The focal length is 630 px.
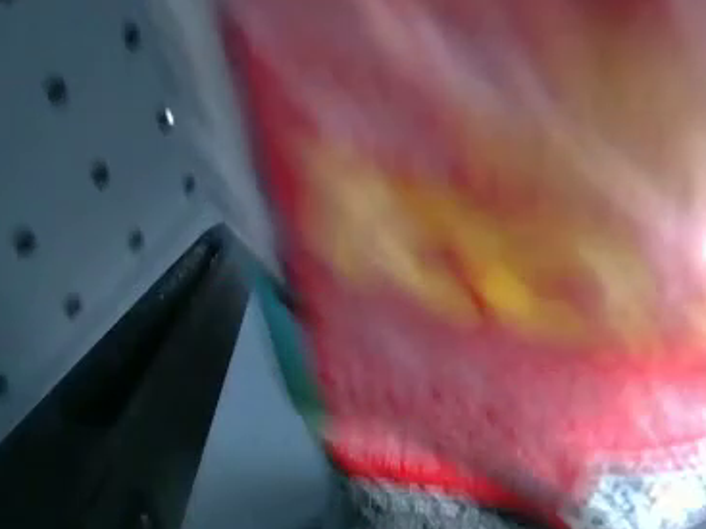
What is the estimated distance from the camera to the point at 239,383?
22.0 centimetres

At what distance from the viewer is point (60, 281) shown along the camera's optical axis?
0.568 feet

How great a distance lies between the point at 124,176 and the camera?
7.16 inches

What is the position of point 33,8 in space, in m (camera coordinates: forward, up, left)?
(0.152, 0.056, 0.068)

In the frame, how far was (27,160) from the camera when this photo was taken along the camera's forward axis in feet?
0.516

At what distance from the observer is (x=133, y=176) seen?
0.604 feet

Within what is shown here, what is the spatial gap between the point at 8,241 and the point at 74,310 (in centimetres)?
2.9

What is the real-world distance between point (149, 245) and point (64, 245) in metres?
0.027

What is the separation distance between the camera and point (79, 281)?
17.9 cm

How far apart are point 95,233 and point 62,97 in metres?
0.035

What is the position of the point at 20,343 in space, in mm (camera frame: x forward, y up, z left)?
(168, -19, 79)

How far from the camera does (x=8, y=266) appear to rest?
159mm

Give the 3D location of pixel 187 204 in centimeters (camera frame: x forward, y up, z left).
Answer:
(20.4, 1.8, 4.9)

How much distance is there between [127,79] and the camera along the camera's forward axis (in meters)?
0.176

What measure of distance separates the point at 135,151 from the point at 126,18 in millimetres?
33

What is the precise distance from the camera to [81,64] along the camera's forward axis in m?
0.164
